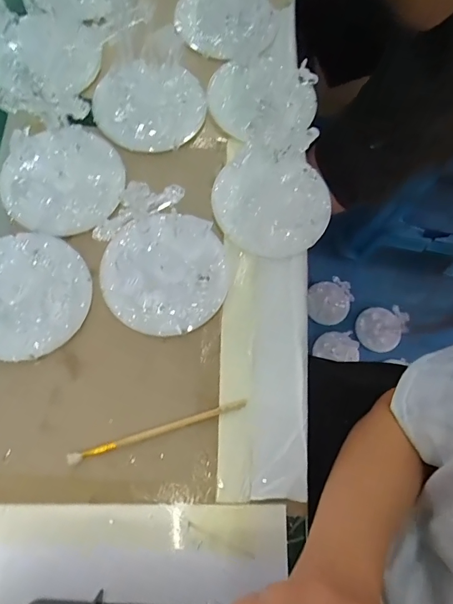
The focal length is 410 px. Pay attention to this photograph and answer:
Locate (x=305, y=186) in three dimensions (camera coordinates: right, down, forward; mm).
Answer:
(86, -127, 452)

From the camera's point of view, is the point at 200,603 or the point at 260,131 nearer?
the point at 200,603

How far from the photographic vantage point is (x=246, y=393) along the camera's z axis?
0.403 meters

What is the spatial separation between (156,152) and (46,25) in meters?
0.204

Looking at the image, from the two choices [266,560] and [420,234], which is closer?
[266,560]

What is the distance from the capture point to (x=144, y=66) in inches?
18.02

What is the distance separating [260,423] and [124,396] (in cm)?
13.2

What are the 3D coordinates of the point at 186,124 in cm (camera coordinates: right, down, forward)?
(-4.7, -20.8, 48.3)

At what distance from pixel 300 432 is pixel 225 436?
0.234ft

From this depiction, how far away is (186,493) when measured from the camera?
371 mm

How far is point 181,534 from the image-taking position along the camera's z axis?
14.19 inches

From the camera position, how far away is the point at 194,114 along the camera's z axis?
48.9cm

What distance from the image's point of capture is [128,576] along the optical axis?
347 mm

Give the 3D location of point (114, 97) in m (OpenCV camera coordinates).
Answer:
(-0.122, -0.222, 0.448)

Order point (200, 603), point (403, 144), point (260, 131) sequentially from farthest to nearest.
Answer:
point (403, 144) → point (260, 131) → point (200, 603)

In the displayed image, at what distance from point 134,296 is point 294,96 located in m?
0.295

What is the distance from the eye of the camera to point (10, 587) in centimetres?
33.6

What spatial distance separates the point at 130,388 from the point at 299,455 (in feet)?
0.555

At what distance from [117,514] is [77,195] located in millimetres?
317

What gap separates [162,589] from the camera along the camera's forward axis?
0.346 metres

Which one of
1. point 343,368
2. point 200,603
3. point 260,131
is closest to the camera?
point 200,603

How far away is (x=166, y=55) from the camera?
1.528 ft
